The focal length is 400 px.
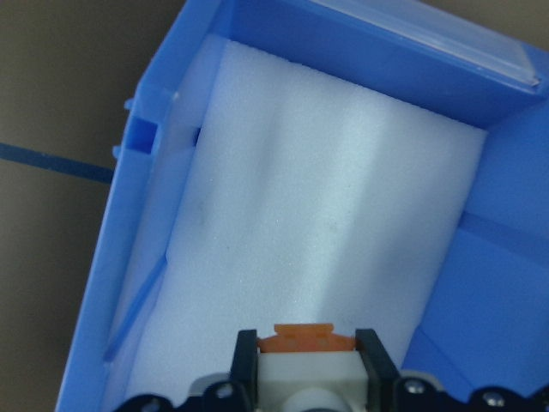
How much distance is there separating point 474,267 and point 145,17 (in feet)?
0.85

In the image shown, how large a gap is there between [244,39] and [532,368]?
0.792 ft

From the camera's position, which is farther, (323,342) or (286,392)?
(323,342)

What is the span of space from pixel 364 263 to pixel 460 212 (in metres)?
0.08

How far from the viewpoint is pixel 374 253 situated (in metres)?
0.28

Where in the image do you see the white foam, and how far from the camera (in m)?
[326, 223], 0.277 m

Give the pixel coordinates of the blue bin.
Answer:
(145, 214)

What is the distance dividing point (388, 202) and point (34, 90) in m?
0.24

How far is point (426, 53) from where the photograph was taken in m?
0.21

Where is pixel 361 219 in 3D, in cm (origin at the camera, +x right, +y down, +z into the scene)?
(5.9, 1.0, 28.0)

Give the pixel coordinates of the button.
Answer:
(305, 342)

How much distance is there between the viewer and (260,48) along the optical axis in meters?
0.25

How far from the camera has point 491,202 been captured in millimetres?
256

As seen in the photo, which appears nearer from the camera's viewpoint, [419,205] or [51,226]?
[51,226]

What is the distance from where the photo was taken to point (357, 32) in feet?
0.69

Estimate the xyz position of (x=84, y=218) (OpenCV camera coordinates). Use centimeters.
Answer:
(-12.5, 0.8, 25.7)

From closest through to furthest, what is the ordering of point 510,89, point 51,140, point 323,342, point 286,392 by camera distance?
point 286,392, point 323,342, point 510,89, point 51,140

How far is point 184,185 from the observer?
0.852 ft

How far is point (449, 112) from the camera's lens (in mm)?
266

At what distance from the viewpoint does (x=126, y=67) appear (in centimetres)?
24.5
